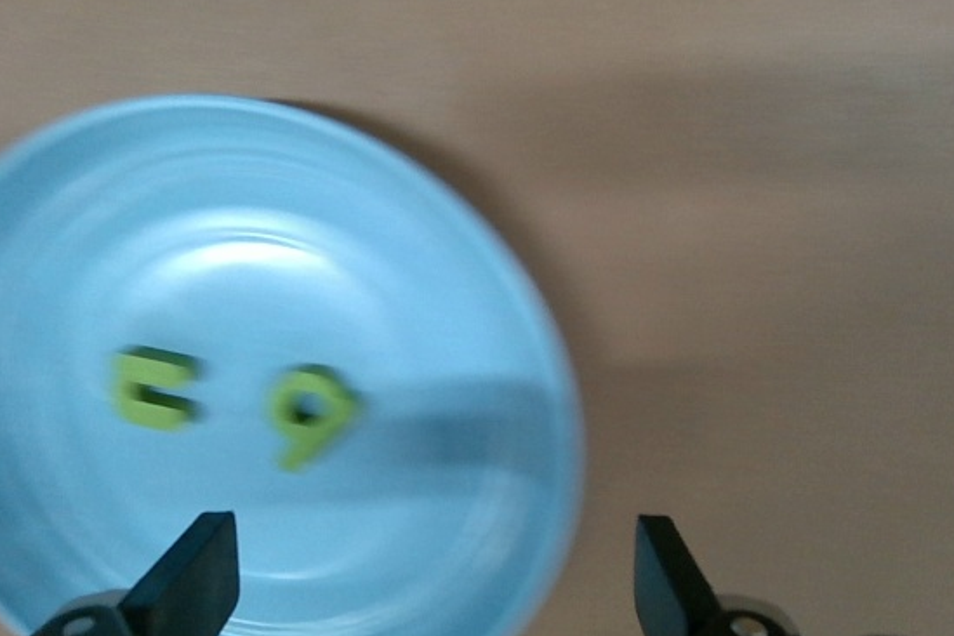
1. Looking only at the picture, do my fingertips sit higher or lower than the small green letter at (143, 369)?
lower
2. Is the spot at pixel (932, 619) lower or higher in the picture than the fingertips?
lower
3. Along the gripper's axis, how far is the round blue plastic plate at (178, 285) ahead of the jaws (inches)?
1.8 inches
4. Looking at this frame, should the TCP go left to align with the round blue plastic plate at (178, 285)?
yes
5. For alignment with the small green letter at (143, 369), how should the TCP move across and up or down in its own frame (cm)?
9.2 centimetres to the left; 3.7 centimetres up
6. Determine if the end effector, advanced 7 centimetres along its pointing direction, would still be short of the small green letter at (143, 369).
no
